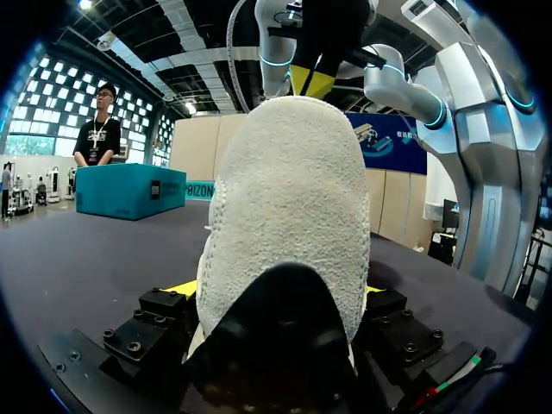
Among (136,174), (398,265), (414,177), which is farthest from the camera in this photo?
(414,177)

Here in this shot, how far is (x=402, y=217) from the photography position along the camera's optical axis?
217.3cm

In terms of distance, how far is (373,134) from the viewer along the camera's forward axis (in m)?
1.630

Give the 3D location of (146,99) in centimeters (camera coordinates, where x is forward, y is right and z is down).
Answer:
(477.5, -500.6, -436.1)

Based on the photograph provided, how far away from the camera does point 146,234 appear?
0.273 metres

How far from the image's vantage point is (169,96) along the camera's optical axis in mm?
5026

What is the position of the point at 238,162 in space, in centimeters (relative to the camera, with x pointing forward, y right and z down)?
(6.5, -1.3, -1.8)

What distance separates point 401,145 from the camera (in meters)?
1.482

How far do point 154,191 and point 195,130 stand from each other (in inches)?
93.09

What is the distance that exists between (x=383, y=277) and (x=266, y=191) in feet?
0.712

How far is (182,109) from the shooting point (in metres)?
5.964

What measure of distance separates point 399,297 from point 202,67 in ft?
19.380

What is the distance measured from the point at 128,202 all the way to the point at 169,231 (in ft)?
0.544

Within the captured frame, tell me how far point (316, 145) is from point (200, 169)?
263.8 centimetres

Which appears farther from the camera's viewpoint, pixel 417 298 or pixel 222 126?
pixel 222 126

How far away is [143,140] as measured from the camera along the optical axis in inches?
208.83

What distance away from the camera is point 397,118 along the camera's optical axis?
1.448 meters

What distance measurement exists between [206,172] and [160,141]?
546.0 cm

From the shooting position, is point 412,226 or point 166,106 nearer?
point 412,226

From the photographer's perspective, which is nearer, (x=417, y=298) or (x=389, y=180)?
(x=417, y=298)

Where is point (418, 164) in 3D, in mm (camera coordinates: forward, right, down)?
(1411, 1500, -489)

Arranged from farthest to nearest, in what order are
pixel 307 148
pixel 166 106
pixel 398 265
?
pixel 166 106
pixel 398 265
pixel 307 148

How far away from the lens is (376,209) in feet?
7.256
